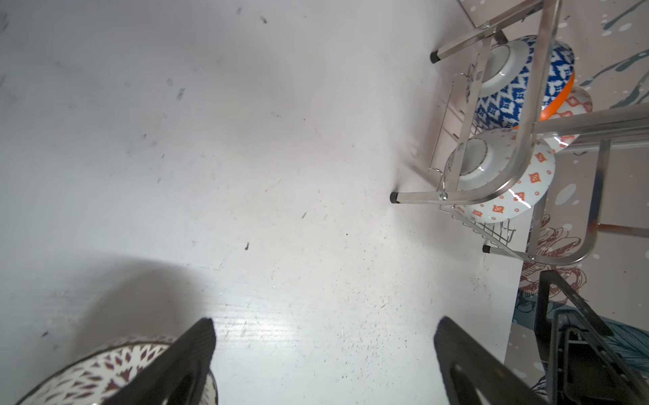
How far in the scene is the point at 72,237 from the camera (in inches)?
6.50

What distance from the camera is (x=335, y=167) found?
28.2cm

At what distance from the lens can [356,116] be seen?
295mm

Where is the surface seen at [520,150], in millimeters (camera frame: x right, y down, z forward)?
(186, -42, 215)

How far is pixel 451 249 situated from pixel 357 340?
0.240m

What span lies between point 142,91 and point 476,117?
0.388 metres

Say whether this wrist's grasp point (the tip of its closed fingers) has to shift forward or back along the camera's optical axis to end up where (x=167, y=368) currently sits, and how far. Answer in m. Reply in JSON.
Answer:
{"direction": "back", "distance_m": 0.026}

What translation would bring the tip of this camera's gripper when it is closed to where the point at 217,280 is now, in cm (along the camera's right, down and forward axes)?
(-10.0, 2.3, 12.3)

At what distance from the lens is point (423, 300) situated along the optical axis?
390mm

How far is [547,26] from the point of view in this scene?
0.234 metres

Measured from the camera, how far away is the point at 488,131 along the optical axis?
0.909 feet

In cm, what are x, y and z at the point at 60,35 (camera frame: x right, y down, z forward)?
(-18.2, -10.5, 15.7)

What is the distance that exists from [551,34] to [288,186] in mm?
304

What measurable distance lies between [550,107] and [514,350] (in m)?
0.652

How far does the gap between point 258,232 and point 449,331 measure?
18.9cm

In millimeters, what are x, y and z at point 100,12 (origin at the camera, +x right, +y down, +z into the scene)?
(-164, -127, 167)

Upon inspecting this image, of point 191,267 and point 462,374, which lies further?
point 191,267

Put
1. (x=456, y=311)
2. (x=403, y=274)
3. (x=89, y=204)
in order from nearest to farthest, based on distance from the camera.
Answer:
(x=89, y=204), (x=403, y=274), (x=456, y=311)

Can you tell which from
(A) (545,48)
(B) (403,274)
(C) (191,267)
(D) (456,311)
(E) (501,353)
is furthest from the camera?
(E) (501,353)

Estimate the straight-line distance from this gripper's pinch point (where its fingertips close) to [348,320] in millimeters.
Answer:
238

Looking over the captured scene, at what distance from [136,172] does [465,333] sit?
23.3 cm

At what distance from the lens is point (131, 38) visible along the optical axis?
6.96 inches

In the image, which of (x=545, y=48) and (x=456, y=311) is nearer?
(x=545, y=48)

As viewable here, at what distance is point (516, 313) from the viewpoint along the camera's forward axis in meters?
0.643

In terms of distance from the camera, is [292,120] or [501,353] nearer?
[292,120]

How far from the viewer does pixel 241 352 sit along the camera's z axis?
0.233 meters

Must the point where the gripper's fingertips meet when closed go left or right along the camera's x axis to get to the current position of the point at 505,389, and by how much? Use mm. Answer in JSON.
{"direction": "right", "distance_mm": 49}
